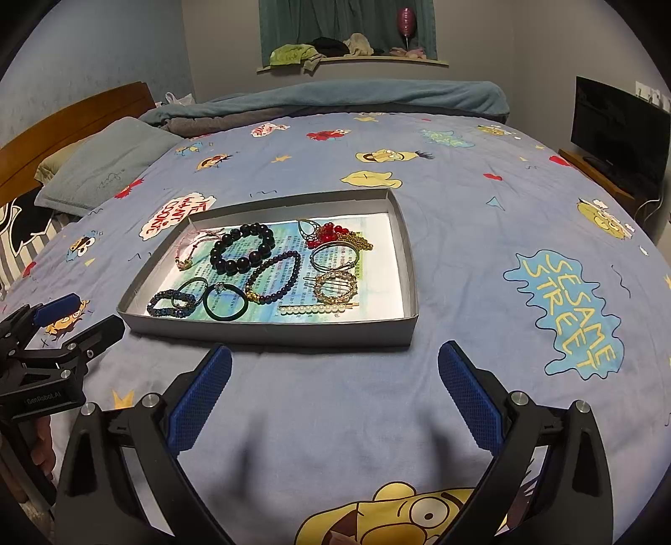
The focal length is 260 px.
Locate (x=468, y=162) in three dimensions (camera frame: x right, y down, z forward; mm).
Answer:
(276, -229, 438)

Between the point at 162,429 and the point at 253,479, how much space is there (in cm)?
10.1

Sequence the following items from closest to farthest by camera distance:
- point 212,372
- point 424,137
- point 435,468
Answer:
point 212,372, point 435,468, point 424,137

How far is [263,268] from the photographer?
268 mm

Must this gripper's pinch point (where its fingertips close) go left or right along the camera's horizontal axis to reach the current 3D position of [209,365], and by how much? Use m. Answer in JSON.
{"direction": "left", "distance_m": 0.050}

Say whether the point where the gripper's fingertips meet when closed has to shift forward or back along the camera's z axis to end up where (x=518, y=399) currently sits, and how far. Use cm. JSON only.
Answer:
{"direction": "back", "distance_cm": 6.8}

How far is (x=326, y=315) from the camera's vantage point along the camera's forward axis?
0.212 metres

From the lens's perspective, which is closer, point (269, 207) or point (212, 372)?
point (212, 372)

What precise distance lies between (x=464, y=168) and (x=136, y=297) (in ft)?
1.836

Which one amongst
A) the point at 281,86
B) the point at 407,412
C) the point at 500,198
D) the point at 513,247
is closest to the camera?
the point at 407,412

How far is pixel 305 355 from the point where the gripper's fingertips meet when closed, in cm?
6.3

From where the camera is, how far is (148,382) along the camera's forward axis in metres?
0.174

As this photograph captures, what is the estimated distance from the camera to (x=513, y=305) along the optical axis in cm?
18.7

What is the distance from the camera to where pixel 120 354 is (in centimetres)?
19.7

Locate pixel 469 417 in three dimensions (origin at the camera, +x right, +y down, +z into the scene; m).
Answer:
(0.051, 0.053, 0.075)

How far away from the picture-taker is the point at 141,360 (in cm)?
19.1

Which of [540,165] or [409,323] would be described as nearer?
[409,323]

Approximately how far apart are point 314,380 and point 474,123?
101.5cm

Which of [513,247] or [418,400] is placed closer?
[418,400]

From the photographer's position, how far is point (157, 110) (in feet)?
3.177

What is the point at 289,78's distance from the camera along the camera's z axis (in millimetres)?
1707

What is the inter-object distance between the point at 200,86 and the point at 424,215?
2.552 metres

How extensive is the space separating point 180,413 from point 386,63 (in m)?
2.384

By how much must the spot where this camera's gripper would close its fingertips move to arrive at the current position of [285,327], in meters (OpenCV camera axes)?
(-0.033, 0.000, 0.042)

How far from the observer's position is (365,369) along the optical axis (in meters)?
0.170

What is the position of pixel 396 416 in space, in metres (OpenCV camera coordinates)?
(0.040, 0.088, 0.140)

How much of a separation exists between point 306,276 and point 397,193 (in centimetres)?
19.4
